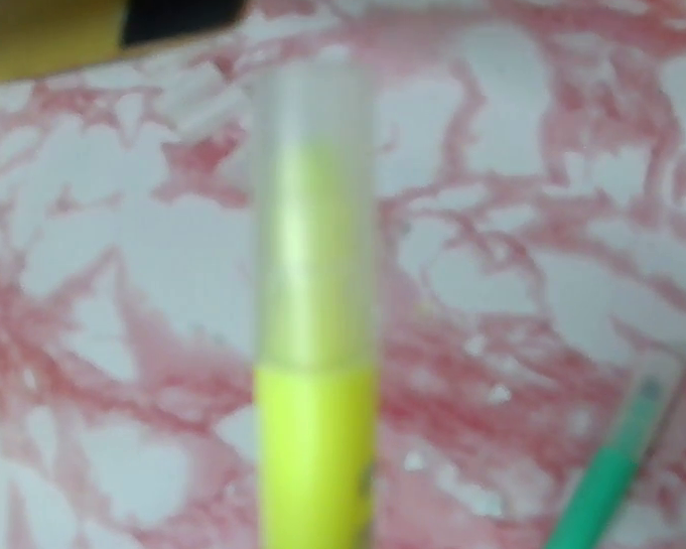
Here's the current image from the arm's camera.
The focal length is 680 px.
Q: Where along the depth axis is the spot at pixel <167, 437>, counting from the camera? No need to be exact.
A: 10 inches
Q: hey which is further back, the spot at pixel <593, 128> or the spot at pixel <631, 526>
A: the spot at pixel <593, 128>
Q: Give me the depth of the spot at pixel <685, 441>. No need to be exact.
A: 8 inches
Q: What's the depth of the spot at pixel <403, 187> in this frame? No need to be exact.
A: 10 inches
